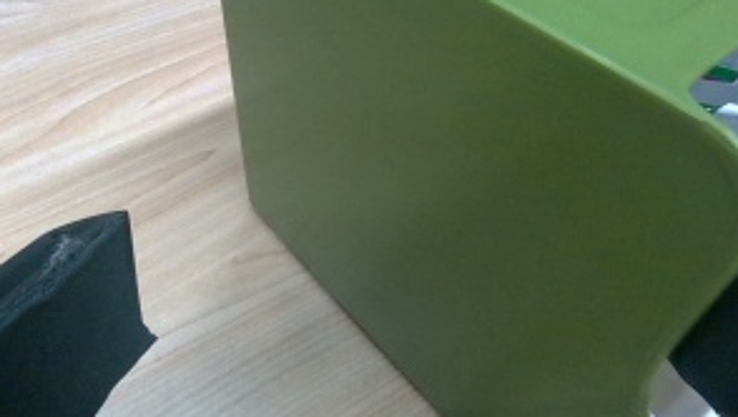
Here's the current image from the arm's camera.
**Tell me the distance from the viewpoint to the green wall seen at [440, 194]. (in centimeters)**
The estimated depth of the green wall seen at [440, 194] from the camera is 11.5 cm.

**Point [327, 270] further away than point [563, 383]? True or false?**
true

**Nearer to camera: point [219, 48], or point [450, 99]?**
Of point [450, 99] and point [219, 48], the one nearer the lens is point [450, 99].

**I'm wondering how far point [525, 104] is from the green wall seen at [440, 194]. (in centimeters)**
The distance separating the green wall seen at [440, 194] and point [525, 104] is roughly 3.3 cm.

**Give me the depth of point [576, 234]. (in centimeters)**
Point [576, 234] sits 9.1 cm from the camera.

